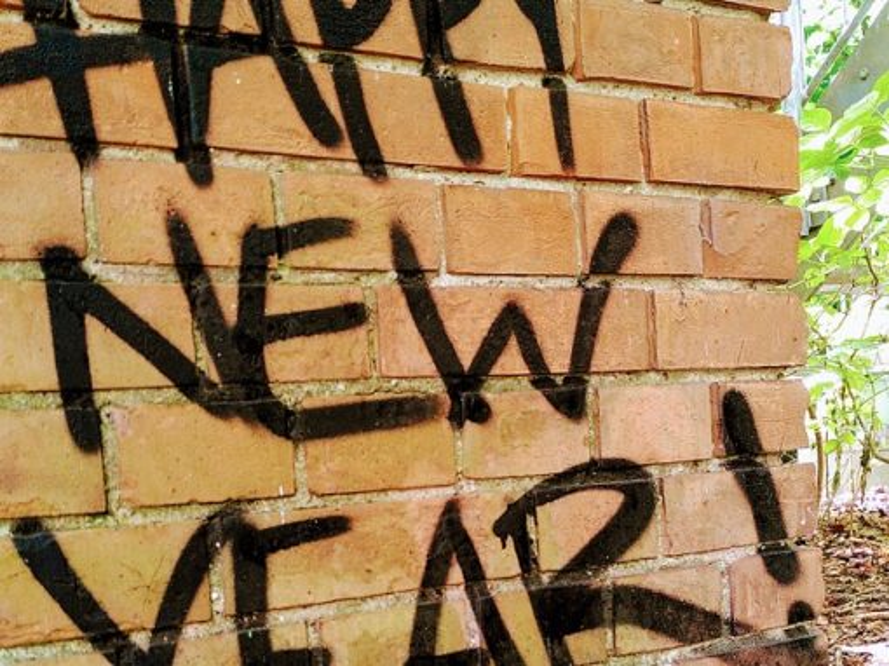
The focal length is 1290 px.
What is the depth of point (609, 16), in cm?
95.1
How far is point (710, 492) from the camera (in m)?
0.972
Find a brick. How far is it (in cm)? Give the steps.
Position in the image: (387, 112)
Edge pixels: (213, 105), (502, 129)
Span in the image = √((502 − 213)² + (129 − 105)²) = 290 px
Actual span ≈ 19.5 cm
Distance from the camera = focal length × actual span / span in the image = 1290 × 19.5 / 290 = 86.7 cm
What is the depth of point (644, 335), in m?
0.954
